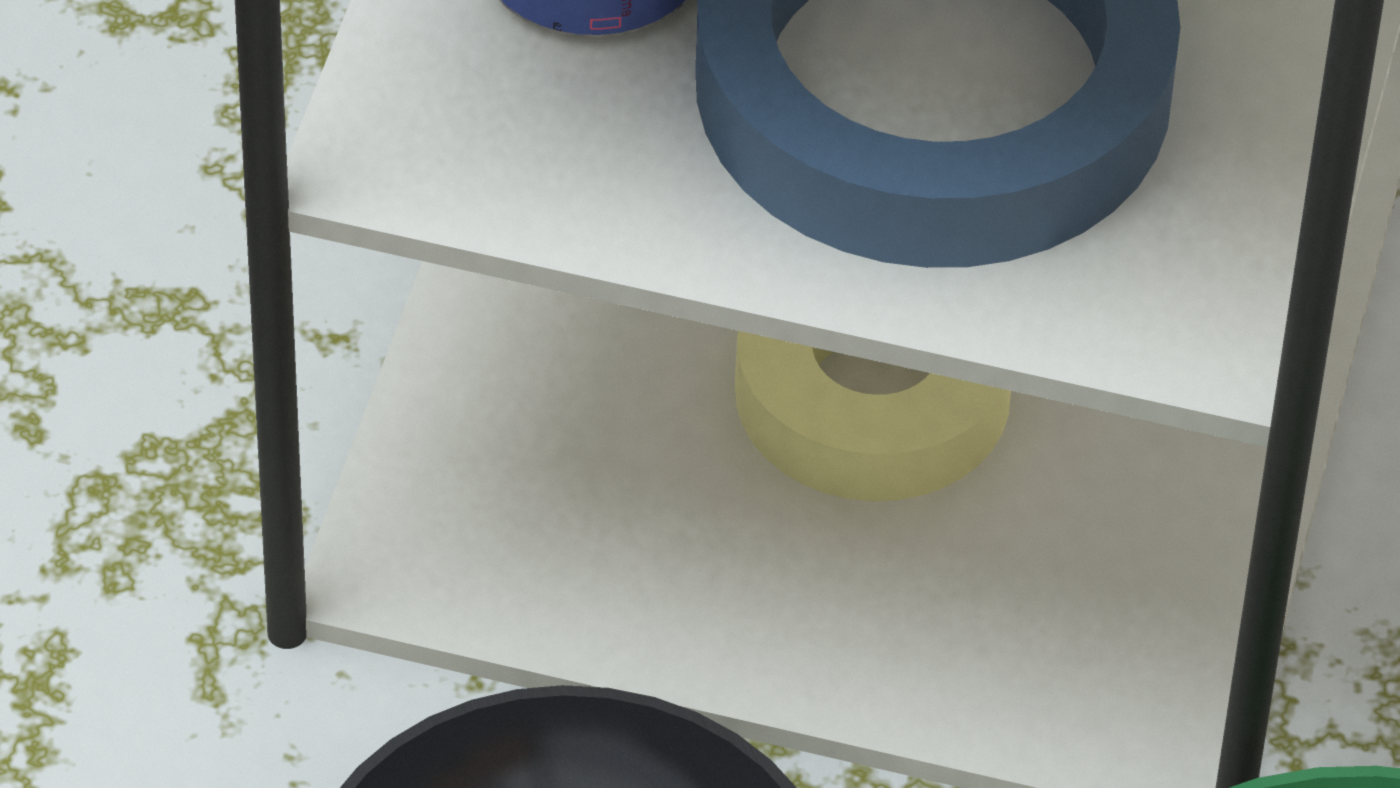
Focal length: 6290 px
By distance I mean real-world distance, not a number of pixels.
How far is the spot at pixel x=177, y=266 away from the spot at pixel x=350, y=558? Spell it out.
eleven centimetres
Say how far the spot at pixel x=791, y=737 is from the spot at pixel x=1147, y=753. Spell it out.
nine centimetres
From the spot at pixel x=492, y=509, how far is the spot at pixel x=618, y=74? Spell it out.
sixteen centimetres
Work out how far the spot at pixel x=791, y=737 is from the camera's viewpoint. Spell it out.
one hundred fifty-two centimetres
